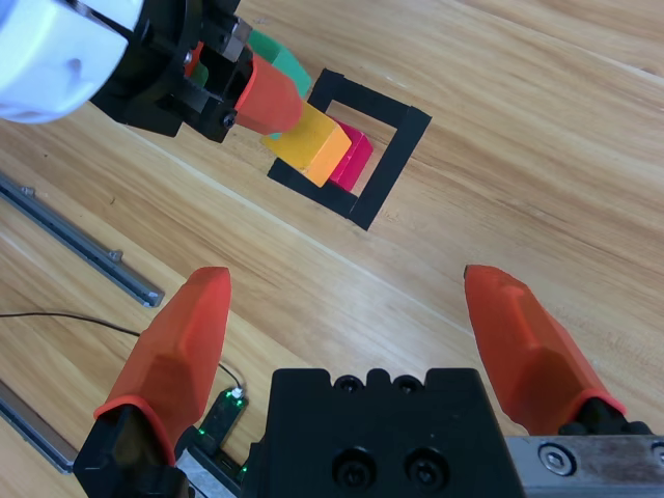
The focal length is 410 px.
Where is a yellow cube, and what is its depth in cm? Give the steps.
Pixel: (314, 147)
Endpoints: (290, 165), (326, 116)
Span in pixels = sqrt((326 - 290)^2 + (165 - 116)^2) = 61 px
True span: about 3.8 cm
Distance from the camera = focal length * true span / span in pixels = 410 * 3.8 / 61 = 25.5 cm
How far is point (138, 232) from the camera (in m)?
0.390
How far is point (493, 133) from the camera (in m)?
0.303
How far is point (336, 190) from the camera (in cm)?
33.6
